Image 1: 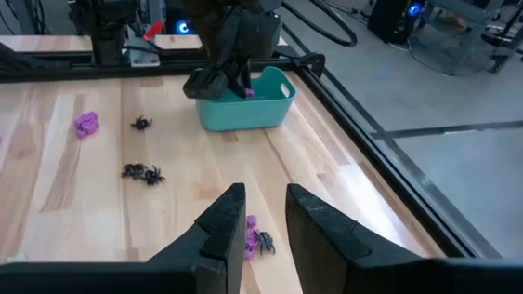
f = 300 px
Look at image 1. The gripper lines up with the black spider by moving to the left.
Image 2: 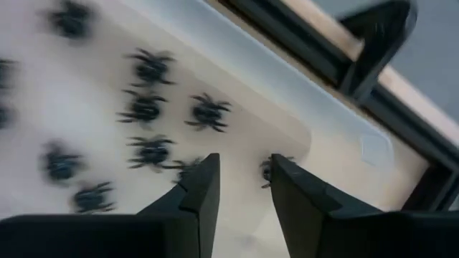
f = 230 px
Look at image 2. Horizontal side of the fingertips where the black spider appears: left
